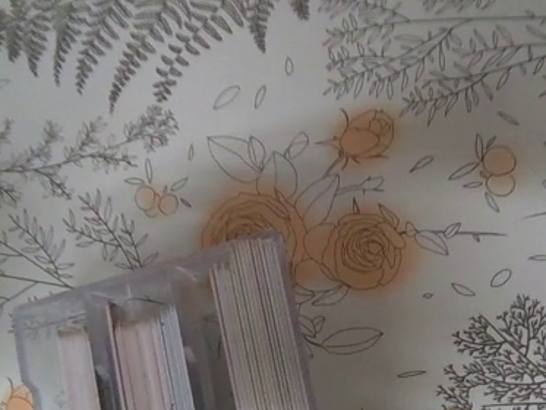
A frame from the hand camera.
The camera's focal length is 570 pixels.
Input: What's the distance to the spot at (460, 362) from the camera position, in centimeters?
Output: 17.9 centimeters from the camera.
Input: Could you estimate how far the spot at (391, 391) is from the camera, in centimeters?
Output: The spot at (391, 391) sits about 18.5 centimeters away.
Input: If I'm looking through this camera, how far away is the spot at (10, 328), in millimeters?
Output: It's 240 millimeters away.
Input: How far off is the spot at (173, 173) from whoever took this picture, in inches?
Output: Roughly 8.7 inches from the viewpoint.
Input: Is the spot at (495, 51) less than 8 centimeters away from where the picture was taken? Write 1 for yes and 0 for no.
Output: 0
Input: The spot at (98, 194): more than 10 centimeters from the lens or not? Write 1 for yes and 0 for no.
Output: 1
